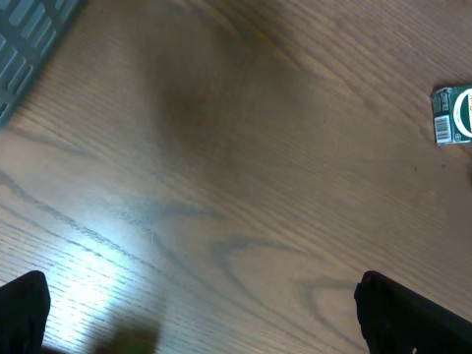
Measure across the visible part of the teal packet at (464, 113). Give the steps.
True span ≈ 6.2 cm
Endpoints: (462, 87), (468, 141)
Span in pixels = √((468 − 462)² + (141 − 87)²) = 54 px
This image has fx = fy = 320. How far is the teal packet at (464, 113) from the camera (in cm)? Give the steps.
Depth = focal length × true span / span in pixels = 320 × 6.2 / 54 = 36.7 cm
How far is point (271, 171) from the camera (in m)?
0.350
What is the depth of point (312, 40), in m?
0.356
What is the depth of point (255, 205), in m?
0.348
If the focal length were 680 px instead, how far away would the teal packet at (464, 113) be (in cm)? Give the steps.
Depth = focal length × true span / span in pixels = 680 × 6.2 / 54 = 78.1 cm
